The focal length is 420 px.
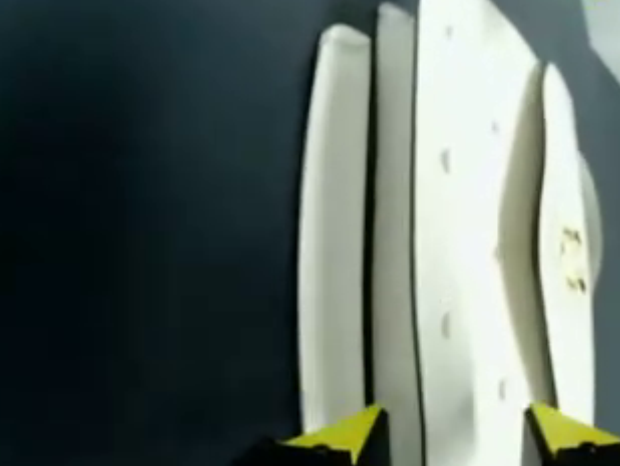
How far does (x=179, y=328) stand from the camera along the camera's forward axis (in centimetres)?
12.5

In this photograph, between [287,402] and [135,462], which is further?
[287,402]

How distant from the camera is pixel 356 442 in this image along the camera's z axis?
87 millimetres

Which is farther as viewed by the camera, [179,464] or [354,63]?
[354,63]

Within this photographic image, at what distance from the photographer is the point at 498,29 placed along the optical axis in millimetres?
145

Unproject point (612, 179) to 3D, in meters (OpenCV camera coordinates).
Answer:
(0.287, -0.056, 0.333)

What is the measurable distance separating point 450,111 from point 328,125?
0.168 feet

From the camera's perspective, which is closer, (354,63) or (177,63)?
(177,63)

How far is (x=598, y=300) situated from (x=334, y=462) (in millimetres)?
301

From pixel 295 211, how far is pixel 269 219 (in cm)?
1.1

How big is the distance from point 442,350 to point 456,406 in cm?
1.7

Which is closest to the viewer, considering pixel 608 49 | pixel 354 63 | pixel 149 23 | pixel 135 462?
pixel 135 462

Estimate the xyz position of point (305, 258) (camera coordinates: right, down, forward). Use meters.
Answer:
(-0.002, 0.009, 0.150)

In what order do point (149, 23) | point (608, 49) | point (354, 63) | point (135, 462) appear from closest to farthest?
point (135, 462)
point (149, 23)
point (354, 63)
point (608, 49)

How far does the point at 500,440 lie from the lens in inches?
4.50

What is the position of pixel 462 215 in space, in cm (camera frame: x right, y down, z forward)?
(4.5, -0.5, 12.1)

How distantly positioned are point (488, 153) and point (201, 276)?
0.103 meters

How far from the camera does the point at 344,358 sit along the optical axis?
0.471 ft

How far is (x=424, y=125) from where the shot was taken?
0.117m

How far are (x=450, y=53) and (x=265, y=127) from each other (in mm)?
69

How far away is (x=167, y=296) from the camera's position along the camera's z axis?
0.125 metres

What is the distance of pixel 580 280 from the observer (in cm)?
15.1

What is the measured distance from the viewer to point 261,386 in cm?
13.5
